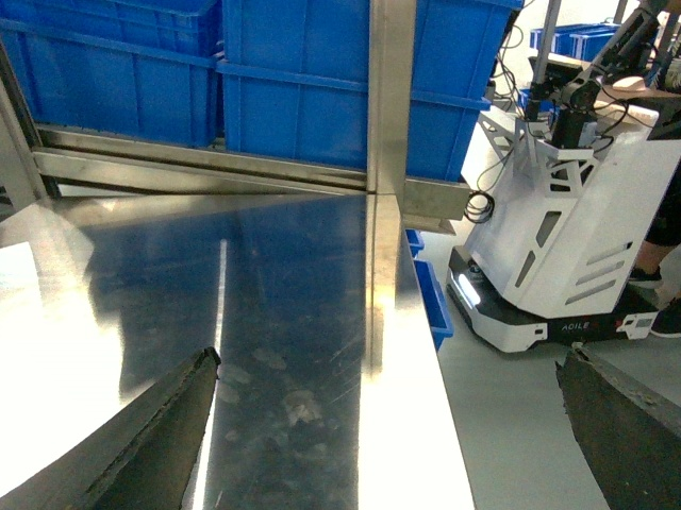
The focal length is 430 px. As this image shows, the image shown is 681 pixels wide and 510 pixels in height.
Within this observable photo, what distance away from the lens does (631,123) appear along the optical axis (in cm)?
122.8

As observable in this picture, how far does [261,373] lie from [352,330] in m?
0.102

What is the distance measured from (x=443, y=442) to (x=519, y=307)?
4.218 ft

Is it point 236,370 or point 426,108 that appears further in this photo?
point 426,108

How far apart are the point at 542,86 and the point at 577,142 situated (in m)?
0.296

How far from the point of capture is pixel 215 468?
0.303m

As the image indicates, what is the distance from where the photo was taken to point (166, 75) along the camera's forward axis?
2.562 feet

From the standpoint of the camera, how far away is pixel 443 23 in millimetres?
682

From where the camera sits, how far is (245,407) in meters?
0.349

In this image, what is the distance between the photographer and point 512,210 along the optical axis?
1511mm

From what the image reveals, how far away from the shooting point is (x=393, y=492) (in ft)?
0.945

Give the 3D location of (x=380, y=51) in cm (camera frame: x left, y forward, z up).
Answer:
(-5.1, 63.0, 31.6)

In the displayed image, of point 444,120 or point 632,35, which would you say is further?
point 632,35

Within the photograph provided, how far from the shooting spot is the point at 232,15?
68.1 centimetres

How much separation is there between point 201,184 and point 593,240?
3.973 ft

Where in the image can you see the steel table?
[267, 288]

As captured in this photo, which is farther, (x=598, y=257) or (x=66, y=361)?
(x=598, y=257)

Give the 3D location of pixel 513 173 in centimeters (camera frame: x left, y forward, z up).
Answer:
(-60.0, 151.7, 32.2)
